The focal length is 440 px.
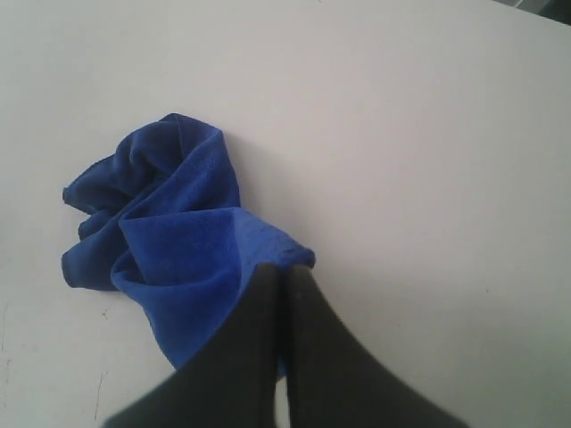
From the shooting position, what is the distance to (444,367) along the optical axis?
0.432 meters

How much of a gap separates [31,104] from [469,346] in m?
0.511

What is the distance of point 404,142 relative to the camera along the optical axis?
490 millimetres

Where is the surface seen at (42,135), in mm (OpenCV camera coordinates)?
(-250, -61, 459)

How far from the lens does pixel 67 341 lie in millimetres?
412

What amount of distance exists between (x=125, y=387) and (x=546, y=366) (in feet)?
1.331

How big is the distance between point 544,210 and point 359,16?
0.303 metres

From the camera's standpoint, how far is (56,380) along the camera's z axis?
0.404 metres

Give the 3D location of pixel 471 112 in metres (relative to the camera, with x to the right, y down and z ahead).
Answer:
(0.214, -0.093, 0.507)

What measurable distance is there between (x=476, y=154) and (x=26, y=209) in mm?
477

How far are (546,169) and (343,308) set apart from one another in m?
0.278

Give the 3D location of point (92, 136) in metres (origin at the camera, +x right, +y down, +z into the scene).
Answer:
(-0.200, -0.060, 0.462)

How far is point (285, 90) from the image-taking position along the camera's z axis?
49.5cm

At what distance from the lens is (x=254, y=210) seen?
0.456 meters

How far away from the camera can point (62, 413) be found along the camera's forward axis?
0.397 m

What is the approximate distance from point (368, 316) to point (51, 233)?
32.3 centimetres

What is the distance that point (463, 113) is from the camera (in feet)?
1.659

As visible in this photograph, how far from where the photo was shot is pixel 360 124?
0.492 meters
